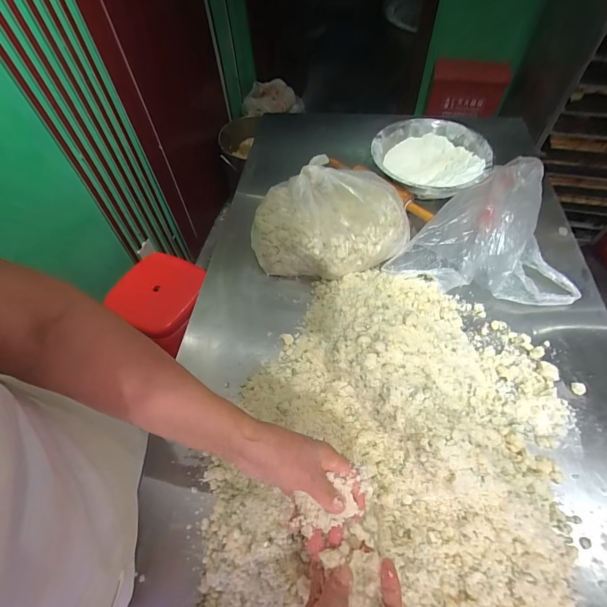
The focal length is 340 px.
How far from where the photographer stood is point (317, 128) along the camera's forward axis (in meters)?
1.21

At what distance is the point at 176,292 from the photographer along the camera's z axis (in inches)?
44.98

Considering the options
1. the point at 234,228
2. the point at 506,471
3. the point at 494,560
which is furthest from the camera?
the point at 234,228

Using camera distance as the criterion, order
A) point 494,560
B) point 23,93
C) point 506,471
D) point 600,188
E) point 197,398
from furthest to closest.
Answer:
point 600,188, point 23,93, point 506,471, point 494,560, point 197,398

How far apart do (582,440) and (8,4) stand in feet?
4.70

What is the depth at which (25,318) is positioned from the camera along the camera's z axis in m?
0.27

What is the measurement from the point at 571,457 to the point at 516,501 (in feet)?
0.53

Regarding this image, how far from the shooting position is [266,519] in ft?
1.37

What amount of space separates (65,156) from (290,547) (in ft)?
3.62

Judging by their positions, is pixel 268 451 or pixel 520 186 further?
pixel 520 186

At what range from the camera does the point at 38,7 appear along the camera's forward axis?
0.84 meters

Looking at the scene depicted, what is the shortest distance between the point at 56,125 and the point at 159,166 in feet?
1.58

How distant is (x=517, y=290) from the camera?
2.124 feet

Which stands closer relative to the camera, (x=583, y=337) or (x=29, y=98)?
(x=583, y=337)

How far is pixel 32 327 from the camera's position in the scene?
0.919 feet

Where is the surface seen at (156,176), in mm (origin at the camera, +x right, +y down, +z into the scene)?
(-615, -528, 1422)

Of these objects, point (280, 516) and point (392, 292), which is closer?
point (280, 516)

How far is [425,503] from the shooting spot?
0.46 m

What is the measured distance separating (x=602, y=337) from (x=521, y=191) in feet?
1.04

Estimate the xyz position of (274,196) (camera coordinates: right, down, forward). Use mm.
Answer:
(-66, -241, 763)

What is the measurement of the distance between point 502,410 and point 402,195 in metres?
0.49

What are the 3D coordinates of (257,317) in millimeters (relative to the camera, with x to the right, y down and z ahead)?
(-94, 27, 684)

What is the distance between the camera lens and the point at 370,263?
68.2cm
